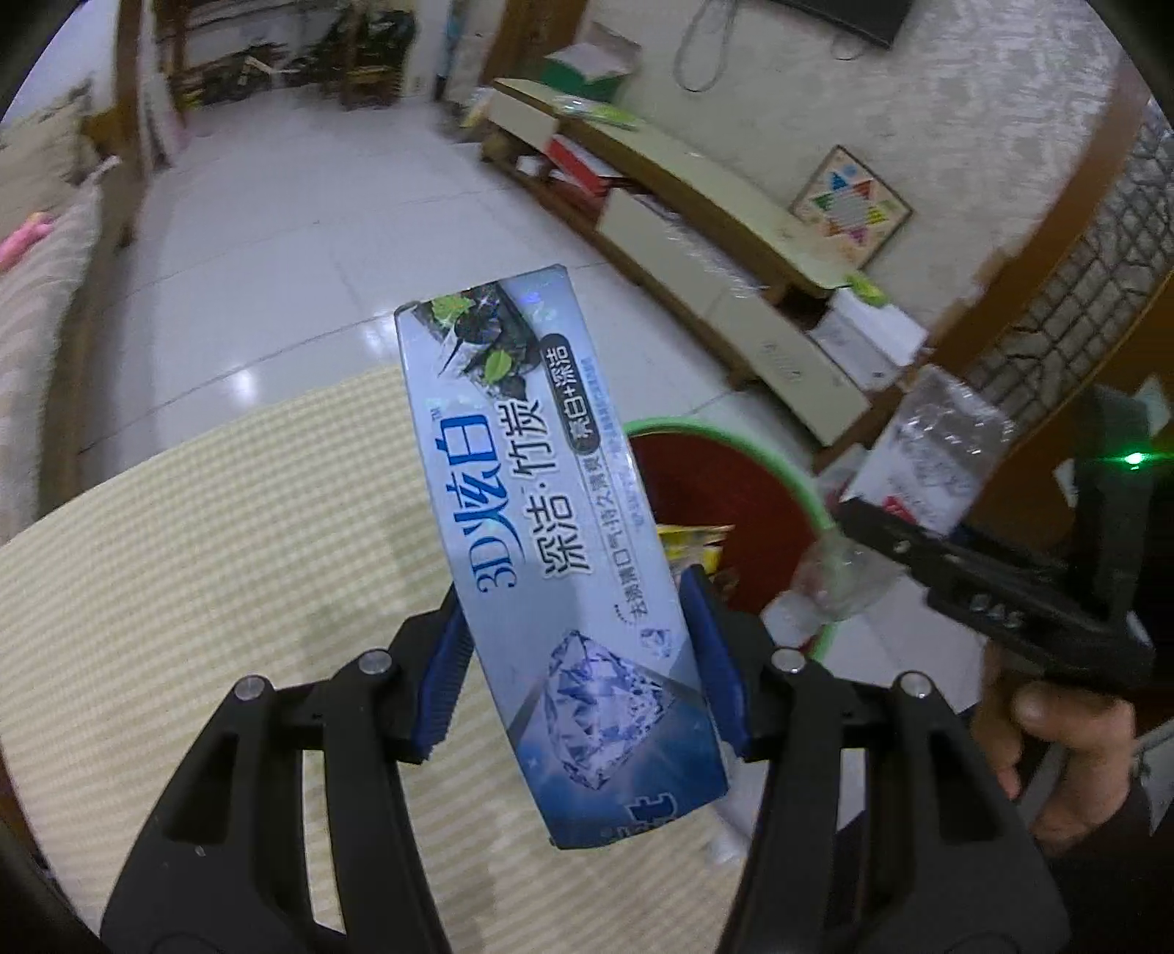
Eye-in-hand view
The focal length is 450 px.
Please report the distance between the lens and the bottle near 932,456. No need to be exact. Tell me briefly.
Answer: About 0.15 meters.
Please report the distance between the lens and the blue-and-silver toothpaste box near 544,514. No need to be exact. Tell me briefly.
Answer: About 0.10 meters.
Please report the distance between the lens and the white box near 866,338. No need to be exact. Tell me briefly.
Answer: About 0.91 meters.
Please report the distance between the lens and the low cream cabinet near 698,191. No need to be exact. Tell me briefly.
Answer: About 1.00 meters.
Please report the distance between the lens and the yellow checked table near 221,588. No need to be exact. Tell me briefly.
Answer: About 0.20 meters.
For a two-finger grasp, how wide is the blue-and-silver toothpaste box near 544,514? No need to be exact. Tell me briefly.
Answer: Probably around 0.05 meters.
